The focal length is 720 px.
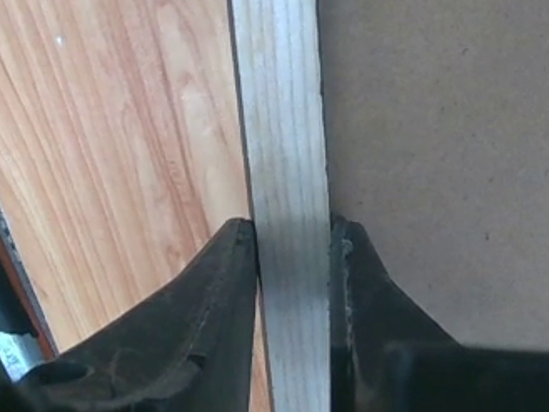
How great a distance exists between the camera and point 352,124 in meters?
0.216

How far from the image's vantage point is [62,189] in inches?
9.48

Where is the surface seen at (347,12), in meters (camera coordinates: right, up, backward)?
(0.021, 0.055, -0.199)

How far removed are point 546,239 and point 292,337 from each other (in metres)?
0.112

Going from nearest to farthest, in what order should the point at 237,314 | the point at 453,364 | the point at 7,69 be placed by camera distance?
the point at 453,364 < the point at 237,314 < the point at 7,69

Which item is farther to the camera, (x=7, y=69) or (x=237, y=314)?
(x=7, y=69)

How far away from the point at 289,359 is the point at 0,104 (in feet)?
0.427

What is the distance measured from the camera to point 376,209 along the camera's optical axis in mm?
230

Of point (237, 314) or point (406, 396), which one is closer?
point (406, 396)

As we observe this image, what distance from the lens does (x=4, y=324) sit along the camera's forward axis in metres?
0.269

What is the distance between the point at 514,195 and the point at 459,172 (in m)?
0.020

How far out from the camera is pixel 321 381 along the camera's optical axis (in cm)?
16.6

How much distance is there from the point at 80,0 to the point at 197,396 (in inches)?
6.31

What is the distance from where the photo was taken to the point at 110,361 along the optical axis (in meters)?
0.079

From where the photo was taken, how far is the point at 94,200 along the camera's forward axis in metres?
0.242

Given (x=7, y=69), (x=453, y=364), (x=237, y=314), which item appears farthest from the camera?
(x=7, y=69)

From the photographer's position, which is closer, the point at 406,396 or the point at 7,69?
the point at 406,396

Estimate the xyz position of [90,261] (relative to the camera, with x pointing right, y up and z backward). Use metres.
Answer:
(-0.063, -0.018, -0.252)

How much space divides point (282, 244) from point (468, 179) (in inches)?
3.82

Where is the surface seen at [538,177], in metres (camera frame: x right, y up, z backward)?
(0.083, 0.009, -0.221)

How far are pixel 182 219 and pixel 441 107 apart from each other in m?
0.092

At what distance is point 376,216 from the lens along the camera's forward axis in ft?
0.759

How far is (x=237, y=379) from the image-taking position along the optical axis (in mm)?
121
